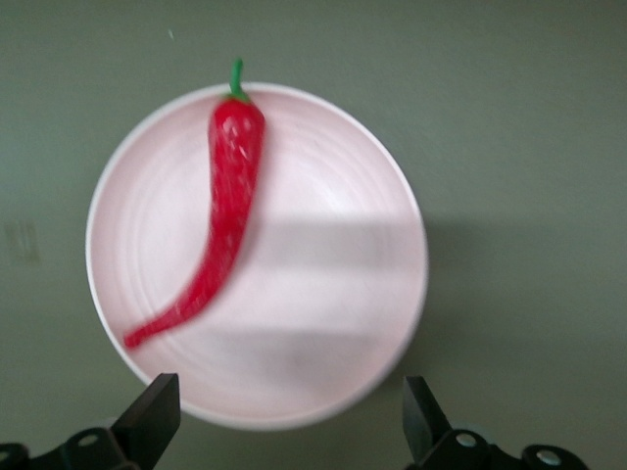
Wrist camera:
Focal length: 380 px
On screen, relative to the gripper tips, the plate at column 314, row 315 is higher.
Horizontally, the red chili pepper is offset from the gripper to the left.
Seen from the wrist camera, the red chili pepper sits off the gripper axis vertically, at 4.7 inches up.
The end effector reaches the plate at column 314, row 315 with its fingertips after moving 0.4 inches to the right, 0.4 inches up and 2.6 inches forward.
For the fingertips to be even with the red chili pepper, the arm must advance 1.9 inches.
